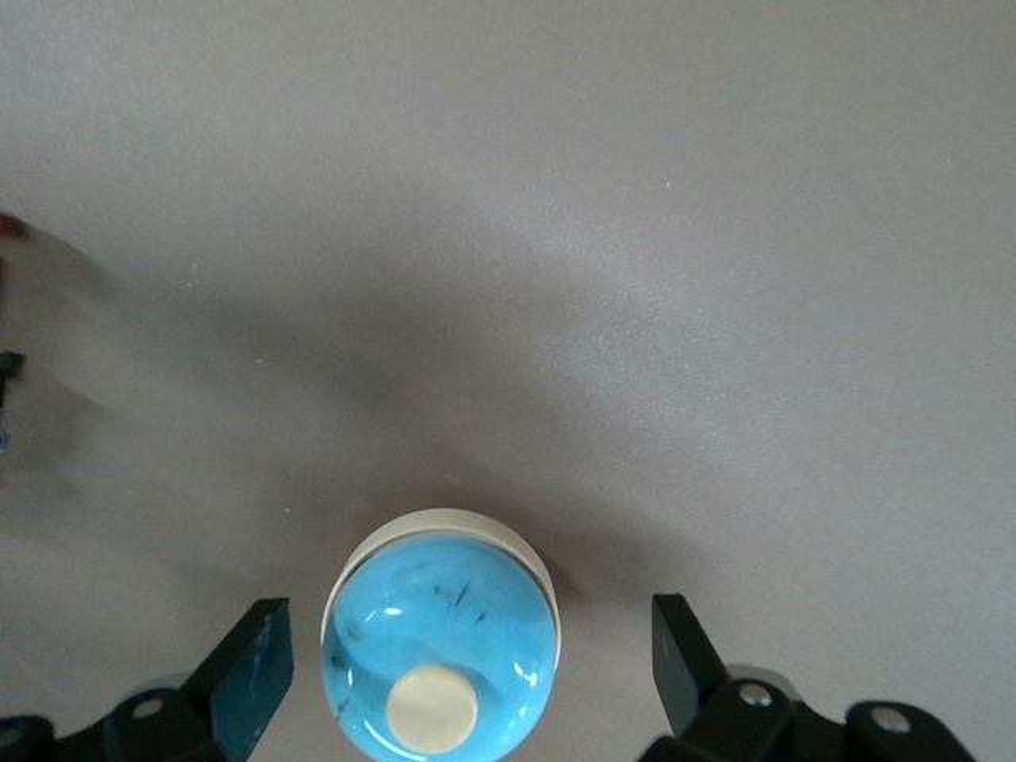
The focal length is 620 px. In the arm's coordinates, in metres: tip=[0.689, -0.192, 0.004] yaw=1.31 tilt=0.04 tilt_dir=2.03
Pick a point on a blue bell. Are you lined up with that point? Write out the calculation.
Blue bell: at (442, 635)
Spot straight below the gripper: (471, 607)
Error right in the picture ≈ -0.006 m
Error up in the picture ≈ 0.007 m, after correcting for the viewing angle (in raw pixels, the point is below the landing spot)
Picture right, in the arm's axes = (cos(yaw), sin(yaw)) = (cos(1.31), sin(1.31)) = (0.258, 0.966)
Picture up, in the arm's axes = (-sin(yaw), cos(yaw)) = (-0.966, 0.258)
Move = error right × picture right + error up × picture up = -0.006 × (0.258, 0.966) + 0.007 × (-0.966, 0.258) = (-0.008, -0.004) m
Goal = tip + move = (0.689, -0.192) + (-0.008, -0.004) = (0.681, -0.196) m
Length of the move = √((-0.008)² + (-0.004)²) = 0.009 m
Lined up (within 0.02 m)? 0.009 < 0.02, so yes
